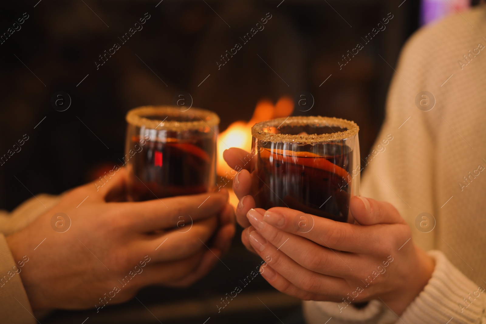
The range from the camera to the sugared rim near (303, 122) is thirty-eight centimetres.
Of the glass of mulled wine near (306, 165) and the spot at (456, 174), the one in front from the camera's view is the glass of mulled wine near (306, 165).
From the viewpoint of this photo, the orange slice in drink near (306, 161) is thirty-four centimetres away.
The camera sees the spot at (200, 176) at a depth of forty-five centimetres.
